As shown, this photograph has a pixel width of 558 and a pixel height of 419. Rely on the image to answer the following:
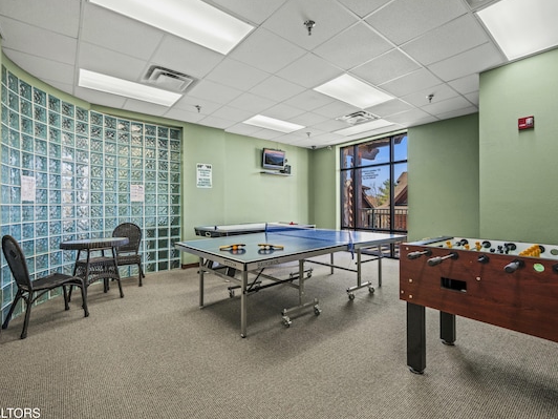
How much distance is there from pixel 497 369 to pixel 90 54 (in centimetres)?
466

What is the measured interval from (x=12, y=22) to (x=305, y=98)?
3183 millimetres

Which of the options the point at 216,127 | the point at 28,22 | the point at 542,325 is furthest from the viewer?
the point at 216,127

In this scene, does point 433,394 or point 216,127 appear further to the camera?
point 216,127

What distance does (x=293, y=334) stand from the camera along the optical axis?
2555 mm

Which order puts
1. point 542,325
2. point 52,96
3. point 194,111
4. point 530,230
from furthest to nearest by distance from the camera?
point 194,111 → point 52,96 → point 530,230 → point 542,325

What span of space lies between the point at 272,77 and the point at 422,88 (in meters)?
2.07

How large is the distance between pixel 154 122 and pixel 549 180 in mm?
5619

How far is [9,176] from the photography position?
2.98 m

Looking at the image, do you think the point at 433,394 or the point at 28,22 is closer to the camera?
the point at 433,394

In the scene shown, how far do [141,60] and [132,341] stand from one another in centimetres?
290

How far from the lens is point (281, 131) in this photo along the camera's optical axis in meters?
5.89

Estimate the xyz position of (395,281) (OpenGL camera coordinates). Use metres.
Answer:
(1.83, -1.13, -4.23)

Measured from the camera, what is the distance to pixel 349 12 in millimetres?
2278

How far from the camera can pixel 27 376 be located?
6.41 ft

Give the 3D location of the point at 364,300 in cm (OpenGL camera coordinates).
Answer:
(108, -115, -342)

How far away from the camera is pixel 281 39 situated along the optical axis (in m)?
2.64

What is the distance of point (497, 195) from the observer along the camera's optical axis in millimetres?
3193

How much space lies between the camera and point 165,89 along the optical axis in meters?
3.80

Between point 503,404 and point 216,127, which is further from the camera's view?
point 216,127

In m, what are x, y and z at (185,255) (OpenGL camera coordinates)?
(-1.80, -0.89, -5.22)

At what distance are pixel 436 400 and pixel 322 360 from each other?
2.55 ft

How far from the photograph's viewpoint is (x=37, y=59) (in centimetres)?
296
